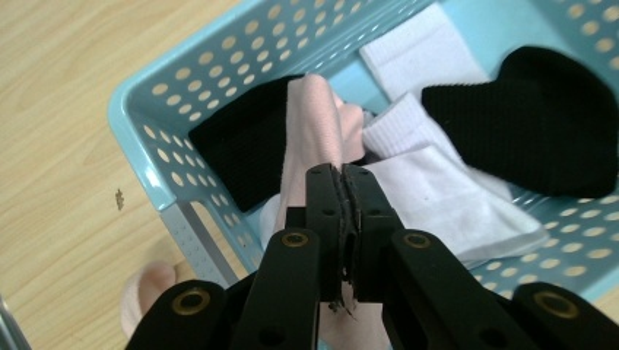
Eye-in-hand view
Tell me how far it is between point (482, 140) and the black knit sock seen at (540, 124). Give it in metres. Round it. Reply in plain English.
Roughly 0.03 m in a straight line.

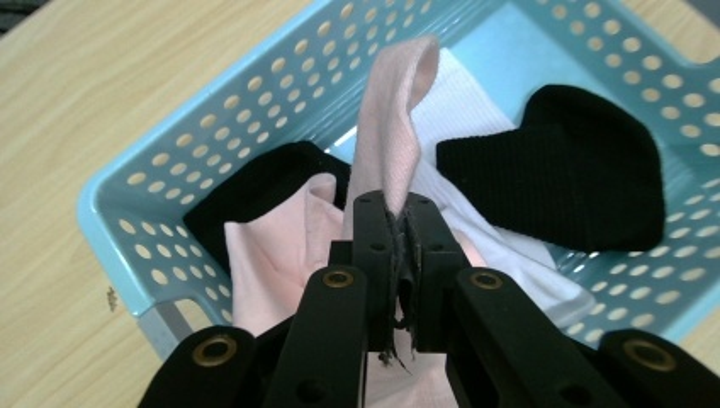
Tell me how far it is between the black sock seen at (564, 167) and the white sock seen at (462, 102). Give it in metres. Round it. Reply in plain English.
Roughly 0.08 m in a straight line.

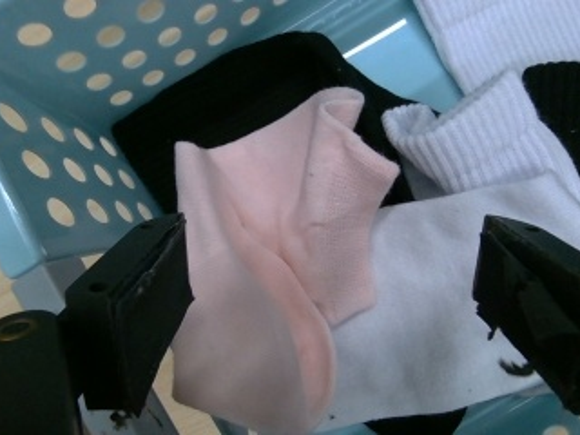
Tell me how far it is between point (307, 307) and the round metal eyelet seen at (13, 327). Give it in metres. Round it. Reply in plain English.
Roughly 0.09 m in a straight line.

